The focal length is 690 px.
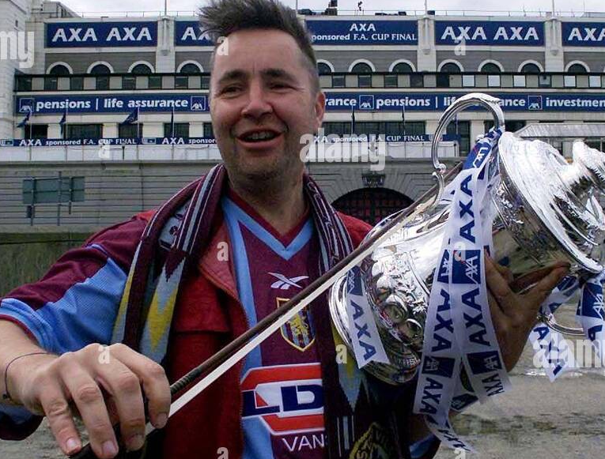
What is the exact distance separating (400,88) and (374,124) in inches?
125

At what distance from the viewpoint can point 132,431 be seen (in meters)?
1.09

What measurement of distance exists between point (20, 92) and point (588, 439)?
4935cm

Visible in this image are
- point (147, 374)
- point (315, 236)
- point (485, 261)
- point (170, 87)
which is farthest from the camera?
point (170, 87)

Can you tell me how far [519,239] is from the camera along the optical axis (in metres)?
1.53

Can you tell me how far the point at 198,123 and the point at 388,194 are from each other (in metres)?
15.8

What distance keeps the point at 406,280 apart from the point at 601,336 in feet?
1.57

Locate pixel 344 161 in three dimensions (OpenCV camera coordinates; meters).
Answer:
(2.40, -3.88, 38.98)

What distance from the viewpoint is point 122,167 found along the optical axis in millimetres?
39994

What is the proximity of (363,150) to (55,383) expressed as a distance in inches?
1522

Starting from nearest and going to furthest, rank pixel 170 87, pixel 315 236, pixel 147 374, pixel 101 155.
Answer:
pixel 147 374 < pixel 315 236 < pixel 101 155 < pixel 170 87

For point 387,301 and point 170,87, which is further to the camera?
point 170,87

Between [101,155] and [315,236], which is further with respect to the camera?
[101,155]

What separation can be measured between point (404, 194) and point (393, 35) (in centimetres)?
1710

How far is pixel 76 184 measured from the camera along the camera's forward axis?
23351mm

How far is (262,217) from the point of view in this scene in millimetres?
1834

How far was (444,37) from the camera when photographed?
164 ft

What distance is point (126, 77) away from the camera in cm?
4866

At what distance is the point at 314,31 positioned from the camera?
1905 inches

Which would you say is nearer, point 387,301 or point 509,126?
point 387,301

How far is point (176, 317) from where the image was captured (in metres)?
1.61

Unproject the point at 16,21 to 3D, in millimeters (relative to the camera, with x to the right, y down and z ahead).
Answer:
(-19916, -14529, 48392)

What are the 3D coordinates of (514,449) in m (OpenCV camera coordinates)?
(1.35, 1.39, 4.40)
